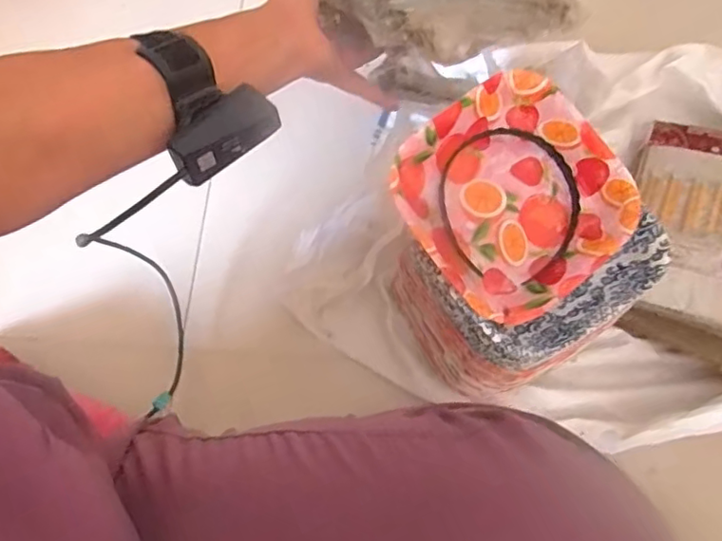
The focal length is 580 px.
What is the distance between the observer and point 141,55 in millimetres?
350

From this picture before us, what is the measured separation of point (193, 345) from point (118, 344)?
80 mm

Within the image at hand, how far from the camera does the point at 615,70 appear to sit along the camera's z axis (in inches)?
28.98

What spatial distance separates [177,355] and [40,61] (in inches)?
14.87

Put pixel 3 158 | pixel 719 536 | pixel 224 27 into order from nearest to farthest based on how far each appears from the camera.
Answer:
pixel 3 158 < pixel 224 27 < pixel 719 536

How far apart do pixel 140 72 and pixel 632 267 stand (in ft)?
1.314

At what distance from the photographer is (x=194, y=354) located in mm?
648

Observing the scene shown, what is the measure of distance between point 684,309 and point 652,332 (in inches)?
2.08

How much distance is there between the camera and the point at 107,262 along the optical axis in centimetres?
66.1

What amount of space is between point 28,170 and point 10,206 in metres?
0.021

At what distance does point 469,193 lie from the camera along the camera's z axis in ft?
1.636

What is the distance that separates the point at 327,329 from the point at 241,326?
0.326 ft

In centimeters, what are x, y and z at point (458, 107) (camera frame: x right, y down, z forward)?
(7.9, -13.3, 47.9)

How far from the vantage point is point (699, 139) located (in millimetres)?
697

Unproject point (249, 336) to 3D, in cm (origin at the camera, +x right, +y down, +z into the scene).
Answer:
(-12.6, 7.5, 65.3)

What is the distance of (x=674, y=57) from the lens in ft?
2.360

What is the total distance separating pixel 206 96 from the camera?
371mm

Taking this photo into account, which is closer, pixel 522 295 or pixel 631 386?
pixel 522 295

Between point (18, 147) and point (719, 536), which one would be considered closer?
point (18, 147)

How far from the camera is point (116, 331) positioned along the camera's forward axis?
0.638 metres

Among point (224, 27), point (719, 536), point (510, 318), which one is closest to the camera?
point (224, 27)

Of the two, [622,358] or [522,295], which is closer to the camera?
[522,295]

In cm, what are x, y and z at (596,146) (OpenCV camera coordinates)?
(19.7, -10.4, 49.5)
